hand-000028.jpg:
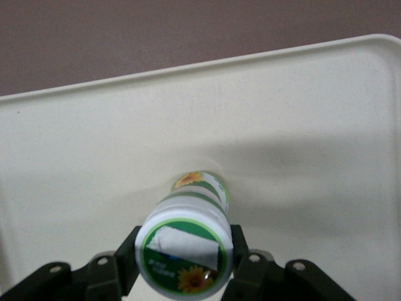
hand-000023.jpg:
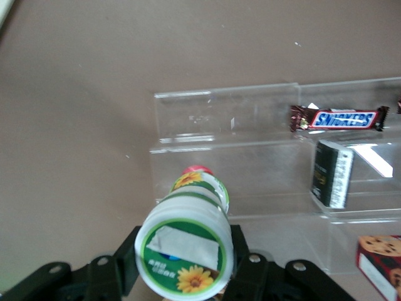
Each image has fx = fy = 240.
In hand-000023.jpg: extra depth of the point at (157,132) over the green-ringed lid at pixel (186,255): 31cm.
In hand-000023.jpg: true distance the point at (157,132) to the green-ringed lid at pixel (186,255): 33cm.
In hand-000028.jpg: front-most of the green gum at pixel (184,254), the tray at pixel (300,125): The green gum.
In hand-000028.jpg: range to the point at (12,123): 22cm.
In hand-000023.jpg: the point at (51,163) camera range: 45cm.
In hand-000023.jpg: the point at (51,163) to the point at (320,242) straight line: 47cm.
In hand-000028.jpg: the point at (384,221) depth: 20cm.
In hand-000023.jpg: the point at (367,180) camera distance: 42cm.
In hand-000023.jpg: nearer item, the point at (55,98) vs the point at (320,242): The point at (320,242).
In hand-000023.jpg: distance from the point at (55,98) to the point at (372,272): 53cm.
